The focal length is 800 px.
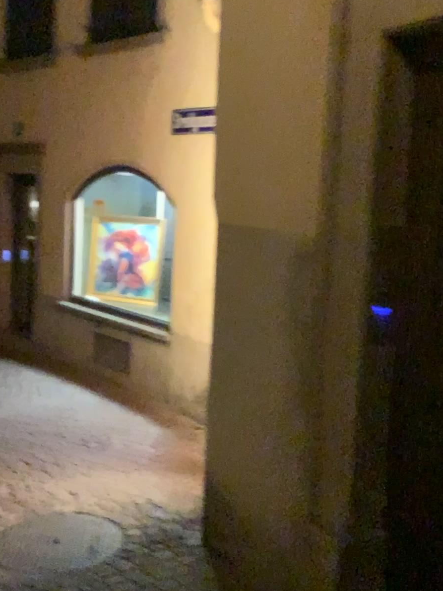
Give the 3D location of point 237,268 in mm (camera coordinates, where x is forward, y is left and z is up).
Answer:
(3856, -78, 130)

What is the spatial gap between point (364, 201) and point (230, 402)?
1406mm

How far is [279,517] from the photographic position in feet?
12.0

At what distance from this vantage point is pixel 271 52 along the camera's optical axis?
371 cm

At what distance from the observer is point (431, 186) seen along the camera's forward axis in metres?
3.00

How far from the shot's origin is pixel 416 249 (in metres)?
3.04

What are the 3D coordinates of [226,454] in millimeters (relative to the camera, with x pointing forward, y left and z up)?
(4085, -25, -804)

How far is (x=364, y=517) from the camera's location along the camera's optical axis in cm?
326

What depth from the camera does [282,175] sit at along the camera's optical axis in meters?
3.69

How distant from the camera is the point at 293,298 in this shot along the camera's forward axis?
137 inches

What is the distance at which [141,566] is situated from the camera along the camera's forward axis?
393cm

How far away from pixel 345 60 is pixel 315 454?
1.61 meters

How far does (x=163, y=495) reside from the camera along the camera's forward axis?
4.92 m

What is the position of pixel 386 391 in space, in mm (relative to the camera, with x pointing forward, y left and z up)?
(3141, -637, -369)
